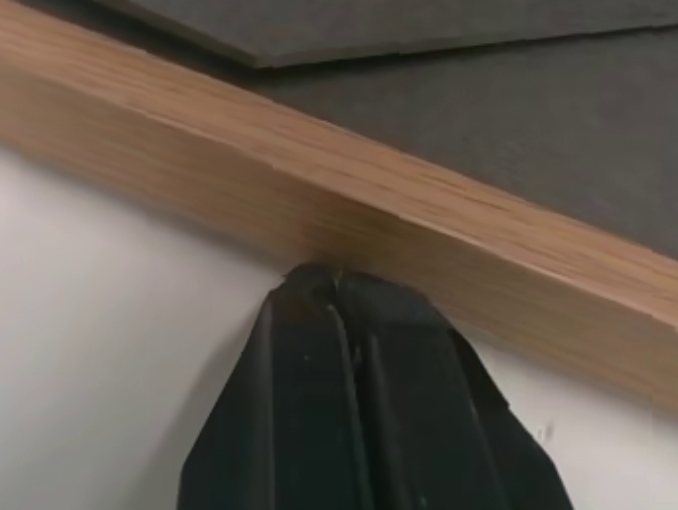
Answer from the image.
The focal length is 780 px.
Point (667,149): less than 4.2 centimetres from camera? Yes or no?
No.
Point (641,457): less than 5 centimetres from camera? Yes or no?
No.
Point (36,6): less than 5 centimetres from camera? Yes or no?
No.
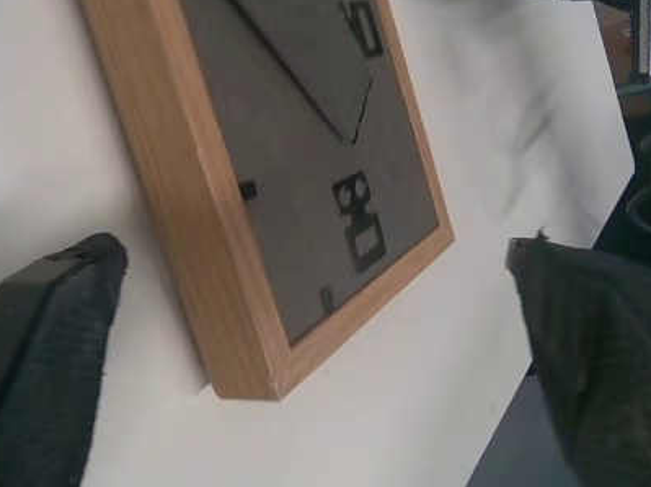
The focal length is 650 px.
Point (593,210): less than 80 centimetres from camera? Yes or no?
Yes.
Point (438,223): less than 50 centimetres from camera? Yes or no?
Yes.
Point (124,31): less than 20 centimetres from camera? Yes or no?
Yes.
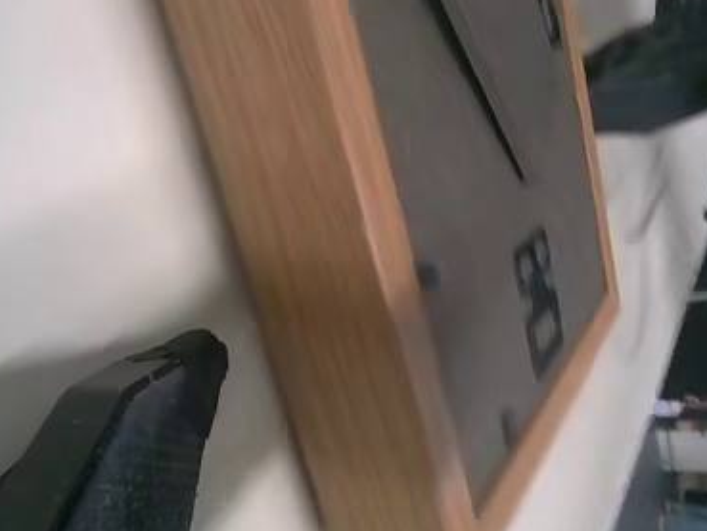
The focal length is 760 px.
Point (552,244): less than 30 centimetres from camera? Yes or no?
Yes.
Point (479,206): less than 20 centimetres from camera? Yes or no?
Yes.
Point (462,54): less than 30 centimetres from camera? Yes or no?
Yes.
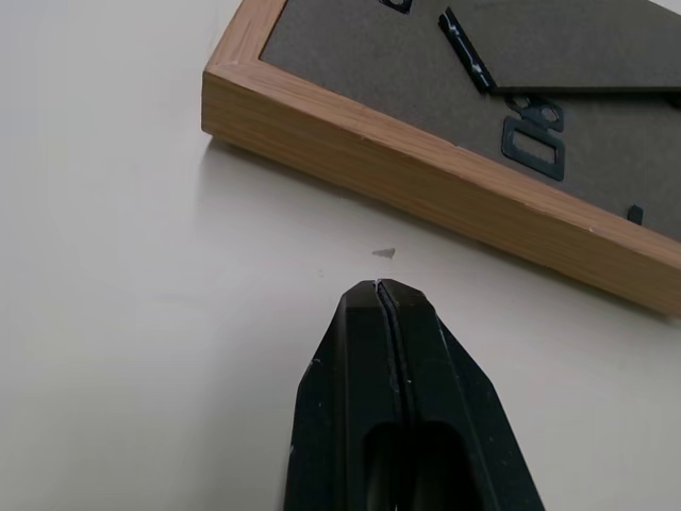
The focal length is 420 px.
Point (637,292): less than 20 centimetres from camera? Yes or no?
Yes.
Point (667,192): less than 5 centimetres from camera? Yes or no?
No.
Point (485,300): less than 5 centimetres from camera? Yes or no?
No.
